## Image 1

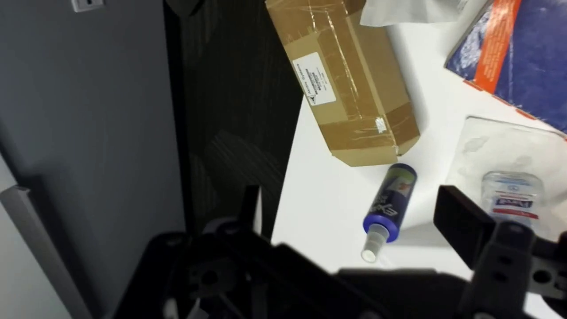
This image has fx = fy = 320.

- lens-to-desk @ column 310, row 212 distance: 2.4 ft
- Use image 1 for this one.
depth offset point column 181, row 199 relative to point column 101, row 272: 1.3 ft
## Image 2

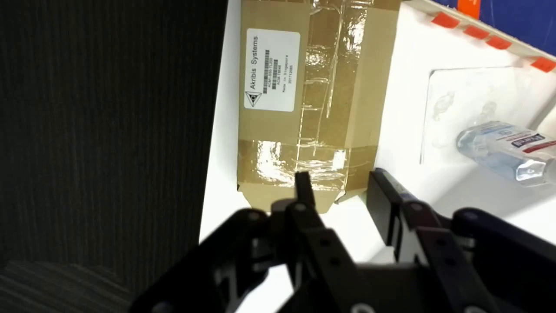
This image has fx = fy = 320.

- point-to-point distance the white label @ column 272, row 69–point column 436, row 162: 0.9 ft
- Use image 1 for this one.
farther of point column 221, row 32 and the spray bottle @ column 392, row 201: point column 221, row 32
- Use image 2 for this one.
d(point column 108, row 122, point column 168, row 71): 0.9 ft
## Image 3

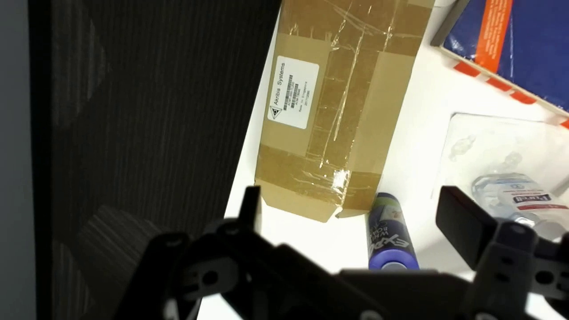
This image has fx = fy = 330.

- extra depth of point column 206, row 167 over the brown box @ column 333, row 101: 3.4 ft
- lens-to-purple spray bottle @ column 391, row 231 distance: 1.2 ft
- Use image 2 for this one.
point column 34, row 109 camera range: 3.6 ft
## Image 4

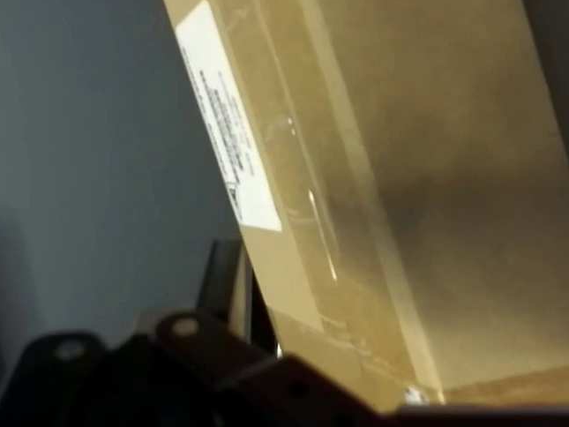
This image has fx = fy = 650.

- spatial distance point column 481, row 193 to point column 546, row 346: 0.1 ft
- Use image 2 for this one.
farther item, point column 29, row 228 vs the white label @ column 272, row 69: point column 29, row 228
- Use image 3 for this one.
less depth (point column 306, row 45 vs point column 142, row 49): point column 306, row 45
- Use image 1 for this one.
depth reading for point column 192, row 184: 7.7 ft
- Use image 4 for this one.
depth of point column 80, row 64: 4.3 ft
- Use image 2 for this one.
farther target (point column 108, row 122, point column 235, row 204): point column 108, row 122
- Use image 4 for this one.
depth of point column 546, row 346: 0.5 ft
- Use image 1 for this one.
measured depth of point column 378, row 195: 1.7 ft
